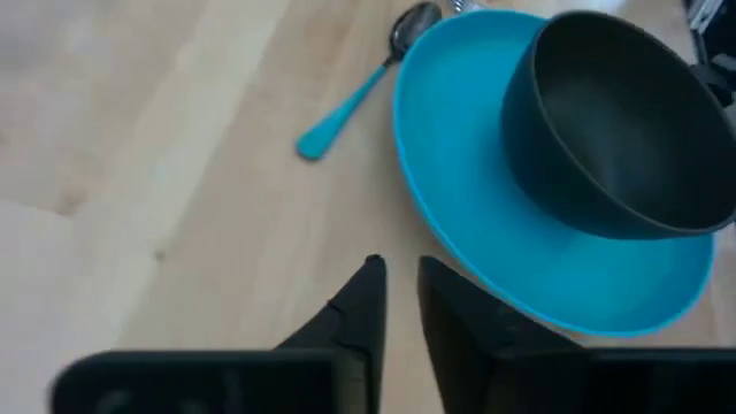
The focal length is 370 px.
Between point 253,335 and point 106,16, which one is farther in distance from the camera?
point 106,16

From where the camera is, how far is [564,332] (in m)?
0.220

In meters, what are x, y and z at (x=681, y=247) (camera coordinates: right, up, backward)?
(0.222, -0.027, -0.263)

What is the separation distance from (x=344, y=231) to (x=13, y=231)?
0.523ft

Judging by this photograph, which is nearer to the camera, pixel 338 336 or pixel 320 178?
pixel 338 336

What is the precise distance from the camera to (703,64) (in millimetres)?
413

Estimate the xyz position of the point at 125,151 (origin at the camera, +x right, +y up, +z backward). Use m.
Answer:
(-0.134, 0.032, -0.203)

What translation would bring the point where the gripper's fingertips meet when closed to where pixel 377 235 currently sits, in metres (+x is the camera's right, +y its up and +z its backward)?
(-0.006, 0.004, -0.116)

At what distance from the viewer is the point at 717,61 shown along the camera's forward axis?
42.0 centimetres

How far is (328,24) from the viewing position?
28.3 cm

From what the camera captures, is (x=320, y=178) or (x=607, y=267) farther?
(x=607, y=267)

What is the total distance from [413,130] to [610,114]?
147 mm

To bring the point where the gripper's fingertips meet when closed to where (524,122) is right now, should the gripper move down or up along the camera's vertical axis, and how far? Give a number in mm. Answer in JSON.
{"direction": "up", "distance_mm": 67}

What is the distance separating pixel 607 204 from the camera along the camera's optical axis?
0.587 ft

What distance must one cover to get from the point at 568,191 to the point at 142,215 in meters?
0.220

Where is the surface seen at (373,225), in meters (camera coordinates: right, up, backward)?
(0.001, -0.009, -0.227)

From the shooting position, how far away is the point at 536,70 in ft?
0.785

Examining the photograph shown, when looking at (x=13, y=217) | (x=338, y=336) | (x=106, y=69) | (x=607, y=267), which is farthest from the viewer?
(x=607, y=267)

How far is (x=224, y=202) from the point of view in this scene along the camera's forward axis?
20.7 centimetres

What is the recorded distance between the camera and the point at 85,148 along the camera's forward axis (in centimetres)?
19.7

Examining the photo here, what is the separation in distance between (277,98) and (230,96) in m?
0.029

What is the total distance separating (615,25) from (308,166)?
21.7 centimetres

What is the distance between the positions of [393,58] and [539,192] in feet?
0.495

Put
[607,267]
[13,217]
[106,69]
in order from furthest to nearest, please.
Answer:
[607,267], [106,69], [13,217]

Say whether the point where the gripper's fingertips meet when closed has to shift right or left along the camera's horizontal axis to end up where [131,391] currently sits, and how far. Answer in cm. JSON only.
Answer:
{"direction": "left", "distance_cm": 3.3}

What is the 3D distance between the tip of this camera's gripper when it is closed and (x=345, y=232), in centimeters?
11.4

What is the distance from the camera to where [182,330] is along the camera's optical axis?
177 millimetres
